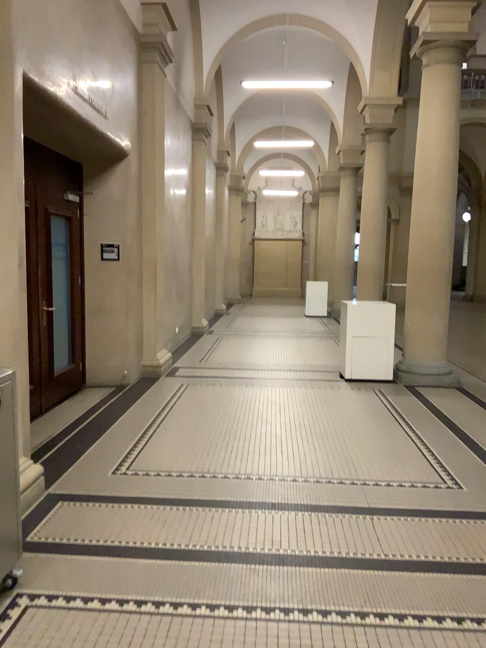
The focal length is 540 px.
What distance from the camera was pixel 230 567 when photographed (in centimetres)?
261

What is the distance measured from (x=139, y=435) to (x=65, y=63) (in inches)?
122

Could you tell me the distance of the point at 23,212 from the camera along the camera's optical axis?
3.25m

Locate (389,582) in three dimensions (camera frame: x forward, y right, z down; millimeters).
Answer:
(2443, 661, 1179)

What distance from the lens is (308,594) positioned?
2.41 meters

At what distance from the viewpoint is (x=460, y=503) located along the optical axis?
348cm

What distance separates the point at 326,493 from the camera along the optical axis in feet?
11.4

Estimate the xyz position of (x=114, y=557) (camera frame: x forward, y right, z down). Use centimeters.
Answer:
(268, -65, 117)

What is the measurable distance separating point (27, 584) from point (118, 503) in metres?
0.87

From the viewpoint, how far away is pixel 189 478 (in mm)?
3711

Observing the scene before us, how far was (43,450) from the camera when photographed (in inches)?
166

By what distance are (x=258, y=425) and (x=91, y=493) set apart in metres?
1.87

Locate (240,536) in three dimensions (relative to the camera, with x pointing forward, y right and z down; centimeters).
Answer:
(294, -2, 117)

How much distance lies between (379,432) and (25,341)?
9.93 feet

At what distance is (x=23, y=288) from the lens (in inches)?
130

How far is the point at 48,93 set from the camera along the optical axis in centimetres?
403

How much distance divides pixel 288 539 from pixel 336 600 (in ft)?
1.90
